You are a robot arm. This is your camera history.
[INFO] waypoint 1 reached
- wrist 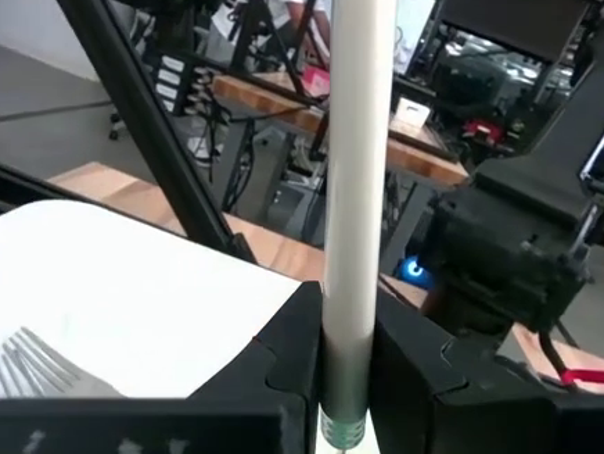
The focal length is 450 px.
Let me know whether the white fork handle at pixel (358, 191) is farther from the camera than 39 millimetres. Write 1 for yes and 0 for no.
1
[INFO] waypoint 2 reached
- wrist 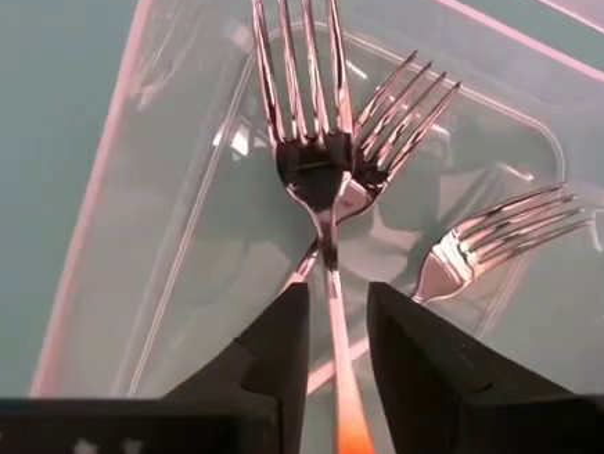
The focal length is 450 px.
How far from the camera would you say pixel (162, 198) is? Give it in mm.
160 millimetres
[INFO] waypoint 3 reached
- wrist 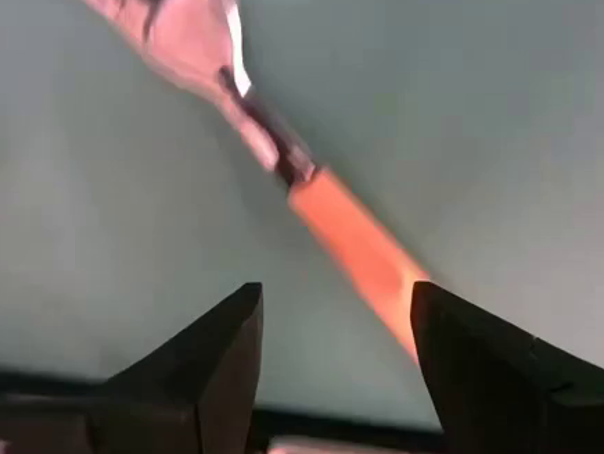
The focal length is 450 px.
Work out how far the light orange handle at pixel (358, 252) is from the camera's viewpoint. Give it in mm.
123 millimetres
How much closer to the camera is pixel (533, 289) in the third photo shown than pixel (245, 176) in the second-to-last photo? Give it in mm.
28 millimetres
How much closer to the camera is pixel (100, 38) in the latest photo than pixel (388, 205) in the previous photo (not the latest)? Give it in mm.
63 millimetres
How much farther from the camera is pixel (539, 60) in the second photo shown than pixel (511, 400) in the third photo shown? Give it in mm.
83 millimetres
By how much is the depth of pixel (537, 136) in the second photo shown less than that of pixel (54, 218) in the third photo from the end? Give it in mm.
61 millimetres
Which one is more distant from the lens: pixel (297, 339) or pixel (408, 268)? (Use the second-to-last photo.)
pixel (408, 268)
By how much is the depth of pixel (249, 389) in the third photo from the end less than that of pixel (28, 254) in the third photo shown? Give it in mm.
82 millimetres
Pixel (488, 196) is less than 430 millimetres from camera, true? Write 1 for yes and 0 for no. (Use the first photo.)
1
